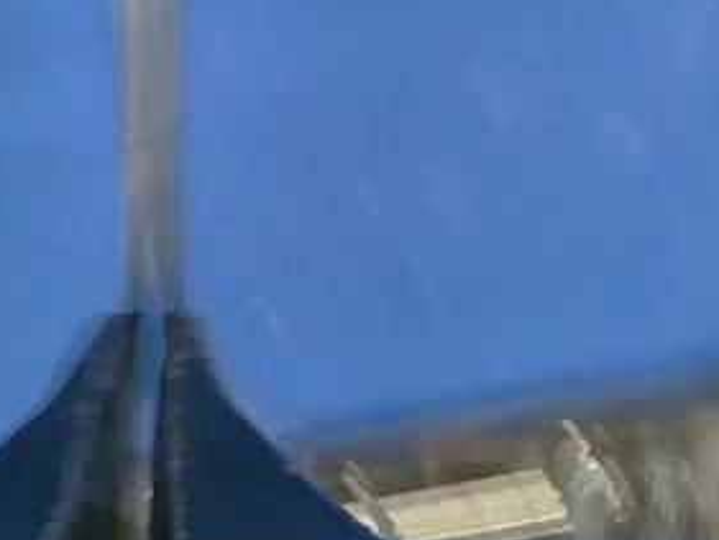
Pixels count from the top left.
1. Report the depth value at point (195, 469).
Roughly 8.8 cm.
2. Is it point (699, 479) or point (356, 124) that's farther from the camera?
Point (699, 479) lies farther out.
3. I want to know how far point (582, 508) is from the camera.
I'd say 30.6 cm.
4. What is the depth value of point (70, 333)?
The camera is 24.6 cm from point (70, 333).
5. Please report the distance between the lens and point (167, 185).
It's about 23.6 cm away.
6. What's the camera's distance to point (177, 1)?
Looks like 21.9 cm.
